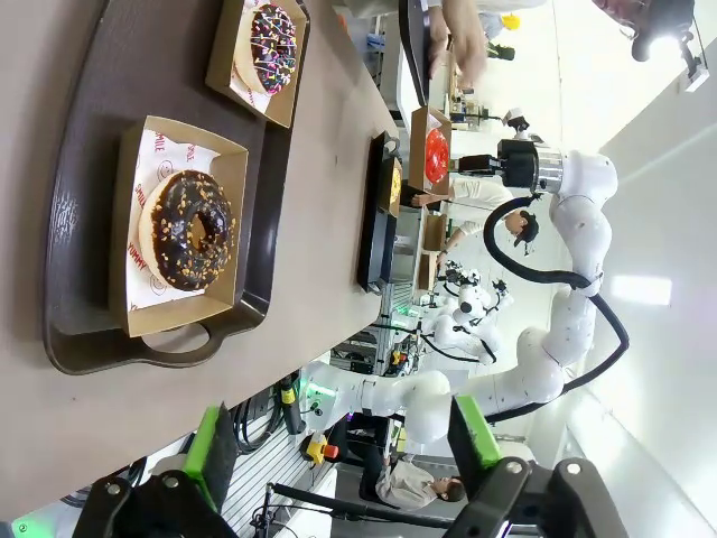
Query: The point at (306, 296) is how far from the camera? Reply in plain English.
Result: Approximately 25.7 inches.
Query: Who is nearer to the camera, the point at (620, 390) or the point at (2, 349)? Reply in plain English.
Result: The point at (2, 349) is closest.
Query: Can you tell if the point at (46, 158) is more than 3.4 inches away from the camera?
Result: Yes
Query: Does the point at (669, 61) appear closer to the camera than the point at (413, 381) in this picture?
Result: No
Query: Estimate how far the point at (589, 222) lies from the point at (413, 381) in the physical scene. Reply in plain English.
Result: It's about 26.1 inches.
